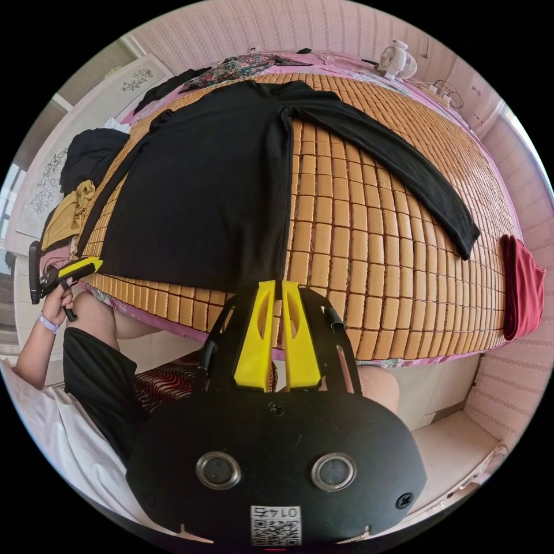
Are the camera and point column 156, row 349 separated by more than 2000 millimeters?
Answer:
nope
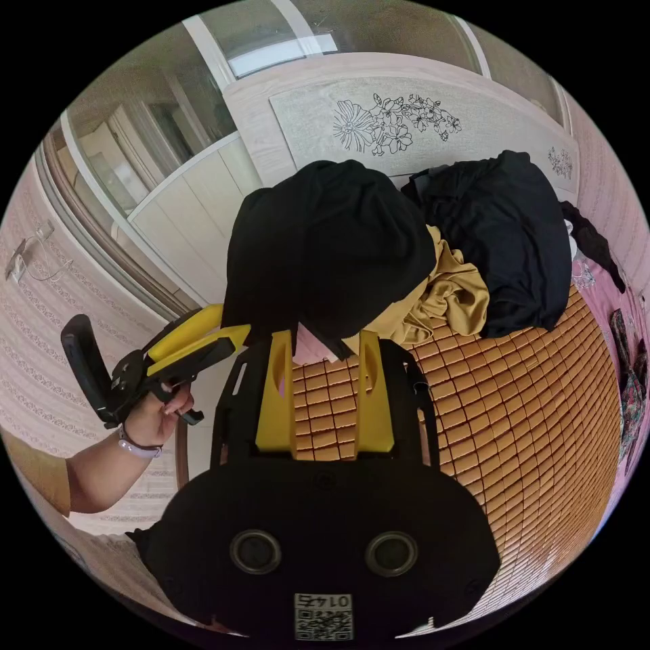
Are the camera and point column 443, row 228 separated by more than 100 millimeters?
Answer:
yep
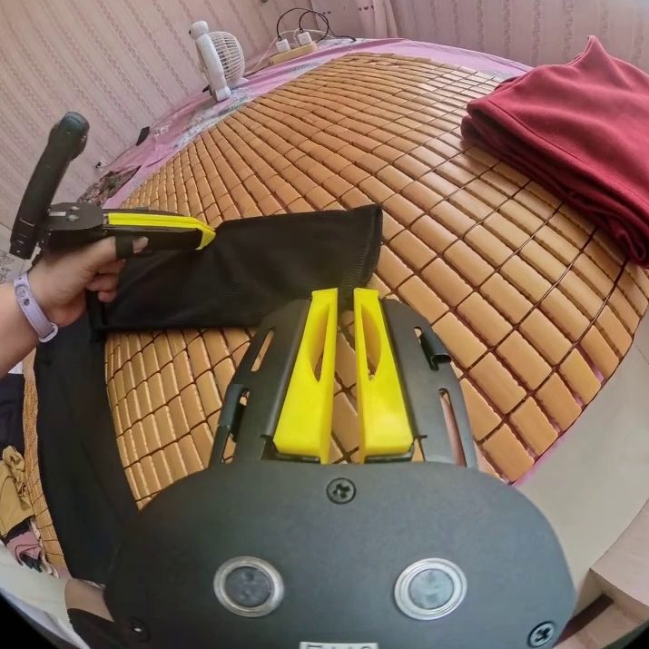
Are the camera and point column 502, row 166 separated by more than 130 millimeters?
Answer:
yep
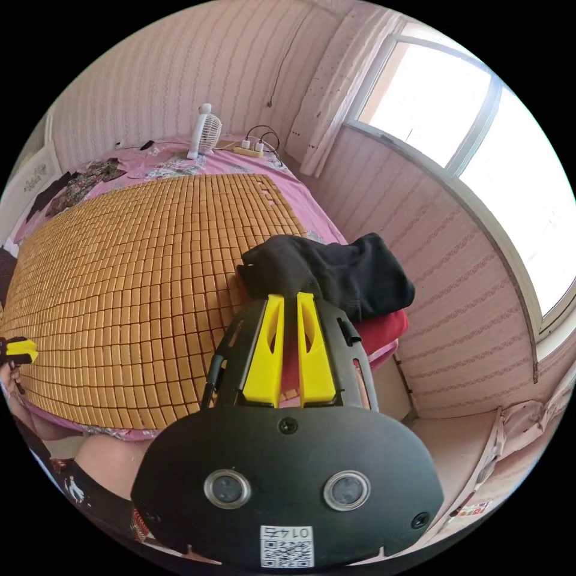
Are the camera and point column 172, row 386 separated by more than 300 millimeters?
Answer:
nope
